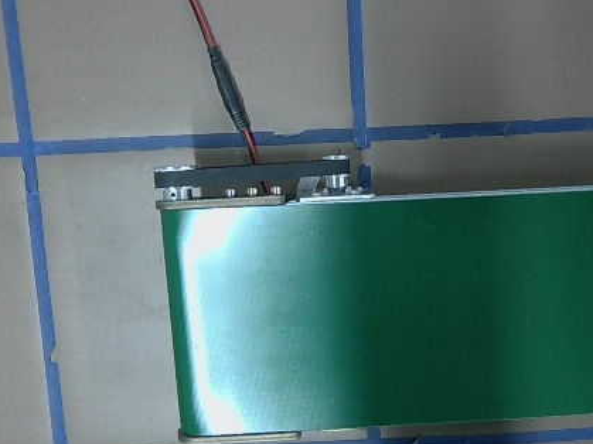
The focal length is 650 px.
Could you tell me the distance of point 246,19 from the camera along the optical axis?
0.47 meters

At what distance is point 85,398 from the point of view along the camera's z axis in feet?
1.71

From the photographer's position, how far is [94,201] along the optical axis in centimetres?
49.7

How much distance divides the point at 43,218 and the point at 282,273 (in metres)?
0.20

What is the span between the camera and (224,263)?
1.380 ft

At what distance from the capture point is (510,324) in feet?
1.35

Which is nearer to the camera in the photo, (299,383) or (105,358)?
(299,383)

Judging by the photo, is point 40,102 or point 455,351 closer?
point 455,351

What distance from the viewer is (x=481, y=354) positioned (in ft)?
1.37

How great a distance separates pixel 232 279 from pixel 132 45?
186 mm

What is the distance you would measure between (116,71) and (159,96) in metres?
0.03

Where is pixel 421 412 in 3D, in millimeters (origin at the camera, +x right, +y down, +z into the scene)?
(82, 126, 425)

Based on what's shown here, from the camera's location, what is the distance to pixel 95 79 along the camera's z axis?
1.584 ft

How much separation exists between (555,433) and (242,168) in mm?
315

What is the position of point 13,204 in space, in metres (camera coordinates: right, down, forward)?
(-0.206, -0.013, 0.502)

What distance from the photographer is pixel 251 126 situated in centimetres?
47.9

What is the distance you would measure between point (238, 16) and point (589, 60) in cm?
25.2

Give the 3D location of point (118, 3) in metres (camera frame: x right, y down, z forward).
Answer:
(-0.124, -0.153, 0.473)

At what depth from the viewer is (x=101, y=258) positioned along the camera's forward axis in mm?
503

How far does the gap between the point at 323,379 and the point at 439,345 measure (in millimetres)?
79

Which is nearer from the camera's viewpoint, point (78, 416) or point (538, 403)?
point (538, 403)
